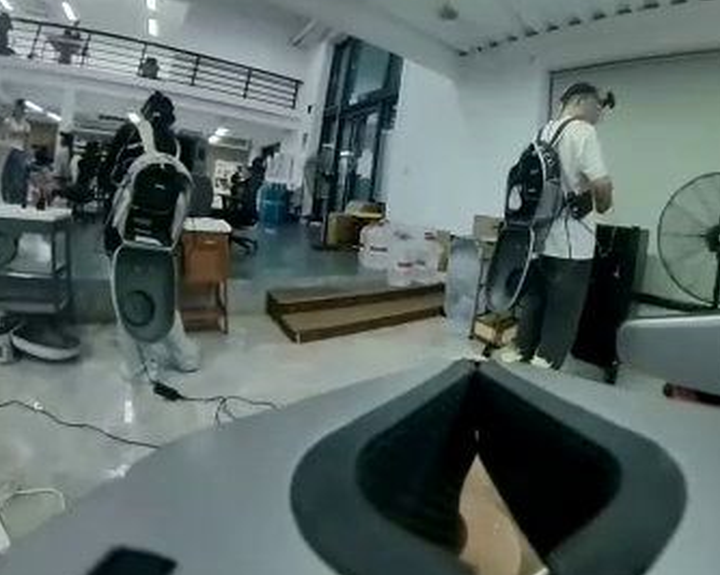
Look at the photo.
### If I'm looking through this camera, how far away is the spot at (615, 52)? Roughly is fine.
Approx. 1.6 metres.

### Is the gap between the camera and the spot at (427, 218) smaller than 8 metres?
Yes.

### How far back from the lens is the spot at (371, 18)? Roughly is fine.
Approx. 2.4 metres.

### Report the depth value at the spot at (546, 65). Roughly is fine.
Approx. 2.3 metres.

